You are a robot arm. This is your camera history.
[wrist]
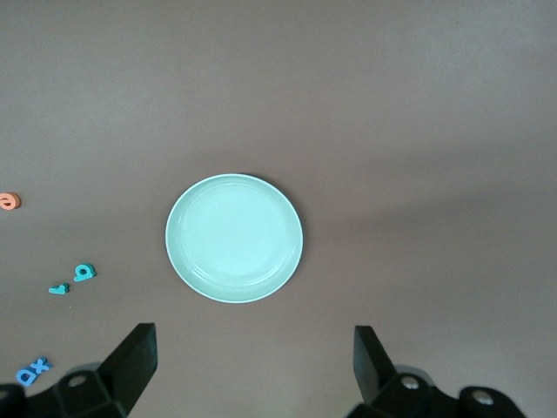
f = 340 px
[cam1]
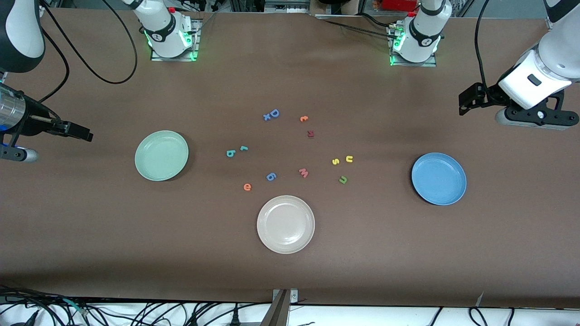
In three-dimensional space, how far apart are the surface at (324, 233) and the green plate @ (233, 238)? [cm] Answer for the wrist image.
13.7
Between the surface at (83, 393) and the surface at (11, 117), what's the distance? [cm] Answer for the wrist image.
51.9
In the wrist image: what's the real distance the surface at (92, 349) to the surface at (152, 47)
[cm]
49.1
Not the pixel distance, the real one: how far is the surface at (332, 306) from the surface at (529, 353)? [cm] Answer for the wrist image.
34.7
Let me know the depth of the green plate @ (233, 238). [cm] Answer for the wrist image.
50.9
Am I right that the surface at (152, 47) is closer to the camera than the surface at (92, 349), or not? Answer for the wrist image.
Yes
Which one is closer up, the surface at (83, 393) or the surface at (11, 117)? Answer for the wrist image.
surface at (83, 393)
